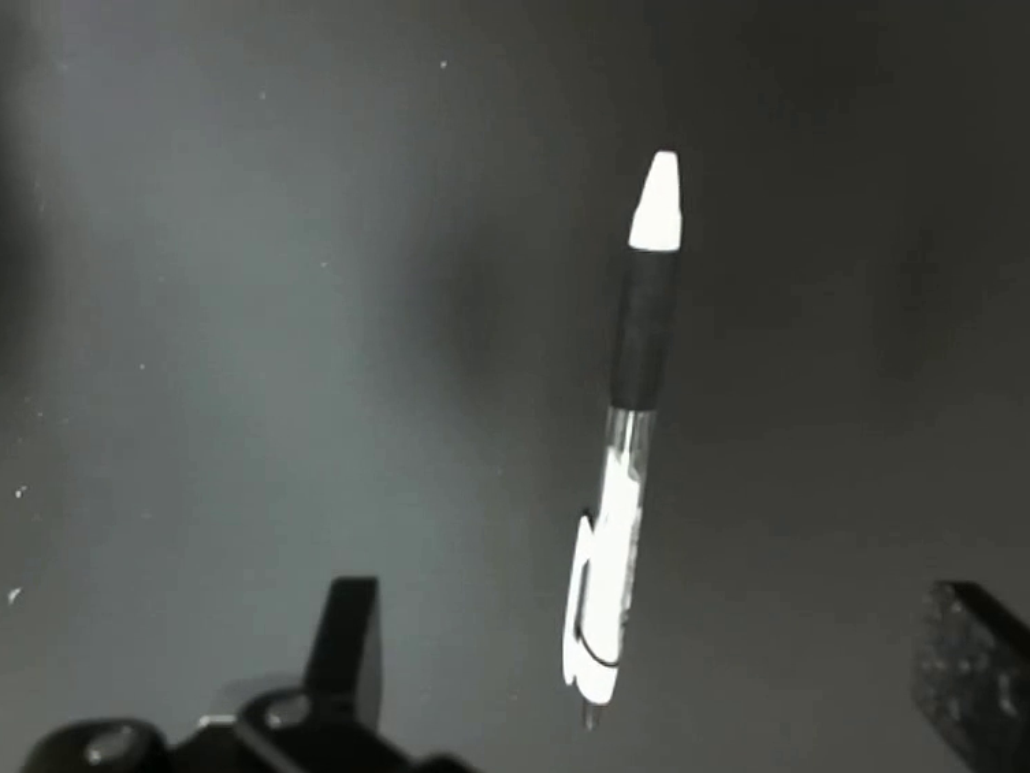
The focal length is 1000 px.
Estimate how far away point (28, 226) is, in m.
0.225
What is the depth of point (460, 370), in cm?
23.5
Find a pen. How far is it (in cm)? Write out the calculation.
Pixel: (605, 556)
Edge pixels: (584, 703), (663, 150)
Size in pixels = sqrt((663 - 584)**2 + (703 - 150)**2) = 559 px
Physical size ~ 13.8 cm
Depth = focal length * physical size / size in pixels = 1000 * 13.8 / 559 = 24.7 cm
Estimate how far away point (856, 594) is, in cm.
25.5
